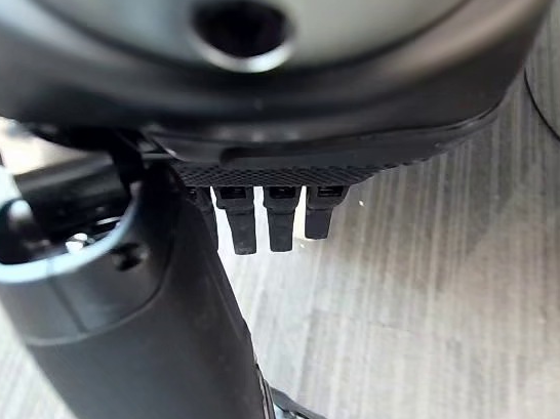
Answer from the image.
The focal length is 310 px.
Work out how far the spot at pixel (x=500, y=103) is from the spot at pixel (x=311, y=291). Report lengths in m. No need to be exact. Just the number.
0.61
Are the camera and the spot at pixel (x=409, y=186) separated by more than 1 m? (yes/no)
No
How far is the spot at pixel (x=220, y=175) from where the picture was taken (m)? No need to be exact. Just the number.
0.08
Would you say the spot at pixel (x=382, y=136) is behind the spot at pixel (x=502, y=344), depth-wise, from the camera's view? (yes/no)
No
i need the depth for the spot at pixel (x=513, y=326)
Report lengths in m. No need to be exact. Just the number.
0.59
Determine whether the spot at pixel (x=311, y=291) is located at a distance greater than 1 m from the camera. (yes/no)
No
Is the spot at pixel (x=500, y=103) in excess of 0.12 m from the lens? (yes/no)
No
